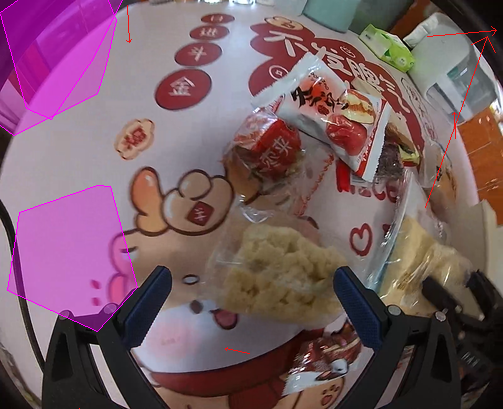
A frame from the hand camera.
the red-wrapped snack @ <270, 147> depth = 13 cm
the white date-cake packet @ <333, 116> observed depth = 14 cm
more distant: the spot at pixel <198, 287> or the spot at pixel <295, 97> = the spot at pixel <295, 97>
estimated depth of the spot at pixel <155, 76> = 15 cm
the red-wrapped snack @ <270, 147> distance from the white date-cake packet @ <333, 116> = 7 cm
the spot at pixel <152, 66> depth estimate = 16 cm
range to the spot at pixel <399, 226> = 14 cm
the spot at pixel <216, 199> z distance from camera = 14 cm
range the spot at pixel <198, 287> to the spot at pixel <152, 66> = 24 cm
